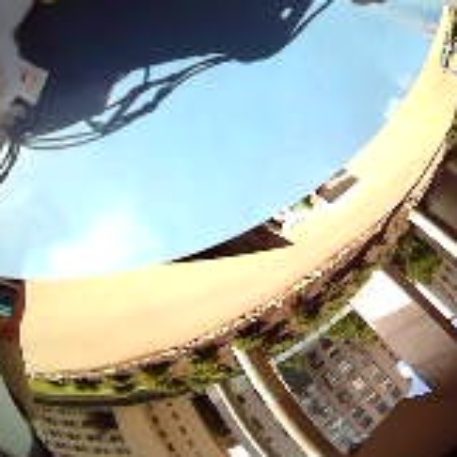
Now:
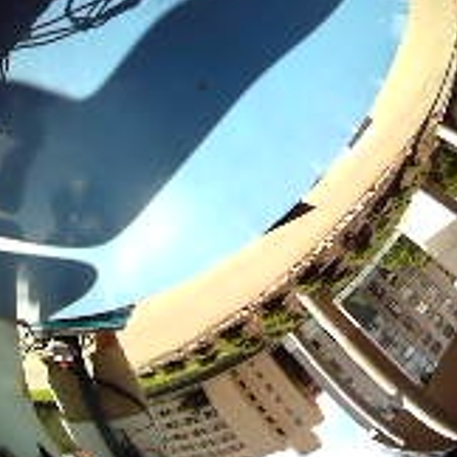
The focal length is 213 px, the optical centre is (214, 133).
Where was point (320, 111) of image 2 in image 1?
[352, 51]
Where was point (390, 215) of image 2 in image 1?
[348, 288]
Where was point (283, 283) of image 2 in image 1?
[221, 333]
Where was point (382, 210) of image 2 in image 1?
[340, 280]
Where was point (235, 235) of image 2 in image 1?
[183, 219]
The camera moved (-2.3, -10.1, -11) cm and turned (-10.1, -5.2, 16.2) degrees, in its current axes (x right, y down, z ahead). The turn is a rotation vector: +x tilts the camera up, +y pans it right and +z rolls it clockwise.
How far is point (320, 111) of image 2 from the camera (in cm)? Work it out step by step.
Match in image 1: (352, 51)
Lens distortion: too large to triangulate
Estimated depth ≈ 23.7 cm
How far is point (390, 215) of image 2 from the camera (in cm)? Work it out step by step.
Match in image 1: (348, 288)
Lens distortion: too large to triangulate
Estimated depth ≈ 461.4 cm
